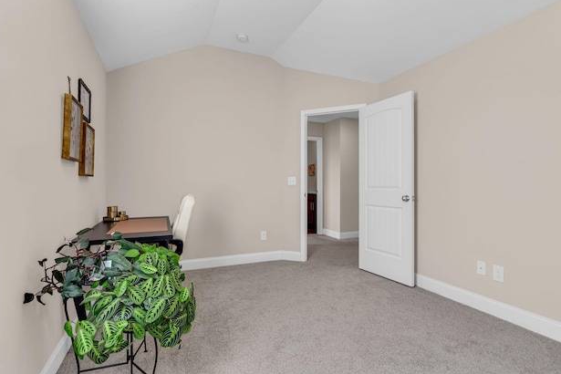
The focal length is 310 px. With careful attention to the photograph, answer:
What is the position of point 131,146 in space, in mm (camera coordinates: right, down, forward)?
(-1650, -450, 3506)

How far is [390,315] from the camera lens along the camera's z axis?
2.39 m

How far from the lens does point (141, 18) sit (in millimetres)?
2573

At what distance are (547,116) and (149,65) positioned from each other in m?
3.71

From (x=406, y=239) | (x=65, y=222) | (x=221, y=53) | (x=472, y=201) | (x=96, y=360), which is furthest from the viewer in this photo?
(x=221, y=53)

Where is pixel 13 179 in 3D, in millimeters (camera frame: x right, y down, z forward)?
(-1064, -30, 1262)

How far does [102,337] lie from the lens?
3.90ft

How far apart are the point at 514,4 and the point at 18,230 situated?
3170mm

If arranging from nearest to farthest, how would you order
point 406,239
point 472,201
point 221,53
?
point 472,201 → point 406,239 → point 221,53

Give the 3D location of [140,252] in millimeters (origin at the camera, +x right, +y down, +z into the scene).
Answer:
(-656, 305, 1470)

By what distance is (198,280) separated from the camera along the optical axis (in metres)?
3.29

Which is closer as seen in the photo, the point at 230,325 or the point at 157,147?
the point at 230,325

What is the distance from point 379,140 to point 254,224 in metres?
1.84

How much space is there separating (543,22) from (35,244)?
332 cm

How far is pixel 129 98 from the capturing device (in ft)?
11.4

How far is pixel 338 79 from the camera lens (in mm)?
3888

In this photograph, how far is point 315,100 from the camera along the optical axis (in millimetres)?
4022

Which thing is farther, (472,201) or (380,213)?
(380,213)

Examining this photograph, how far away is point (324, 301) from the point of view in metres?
2.68

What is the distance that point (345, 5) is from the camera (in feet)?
8.74

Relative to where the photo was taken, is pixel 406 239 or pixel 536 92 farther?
pixel 406 239

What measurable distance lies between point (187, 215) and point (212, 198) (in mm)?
1181

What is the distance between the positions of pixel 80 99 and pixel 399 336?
274cm
